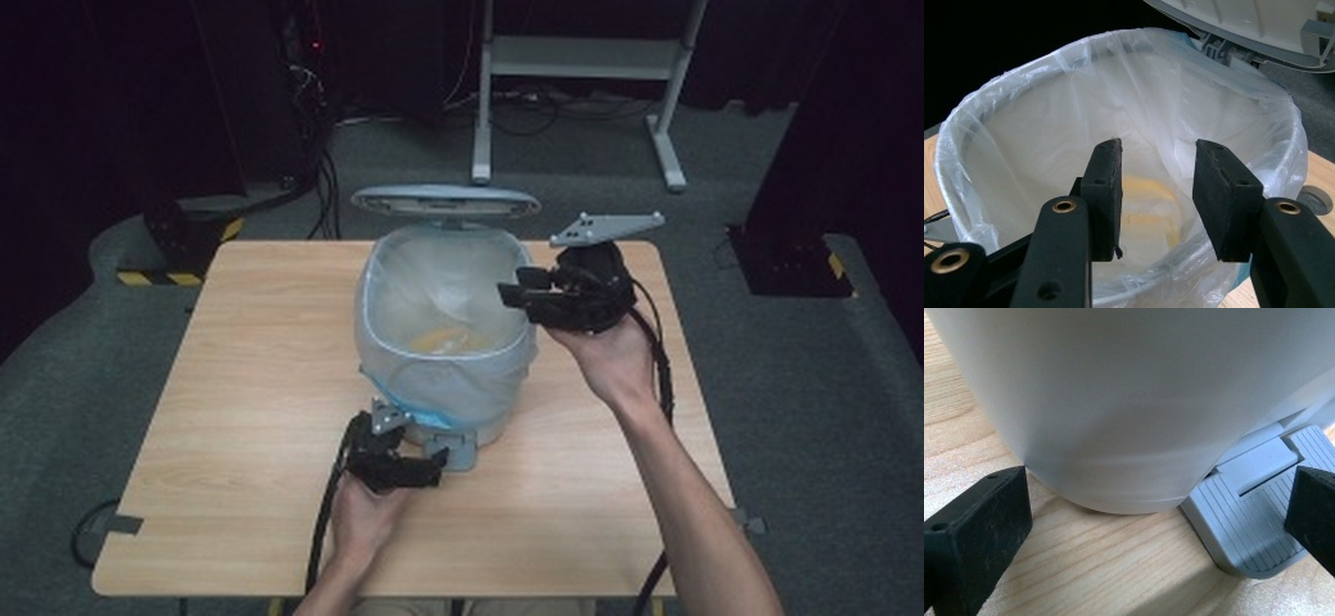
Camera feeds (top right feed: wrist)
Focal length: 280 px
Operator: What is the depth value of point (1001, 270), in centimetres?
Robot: About 6.7 cm
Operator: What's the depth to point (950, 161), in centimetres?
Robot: About 16.0 cm
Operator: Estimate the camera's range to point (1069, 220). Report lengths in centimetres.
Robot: About 6.8 cm
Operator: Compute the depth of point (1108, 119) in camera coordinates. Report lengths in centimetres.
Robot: About 30.0 cm
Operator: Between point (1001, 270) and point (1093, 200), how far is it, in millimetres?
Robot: About 28 mm
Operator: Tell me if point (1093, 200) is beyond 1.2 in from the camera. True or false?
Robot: True
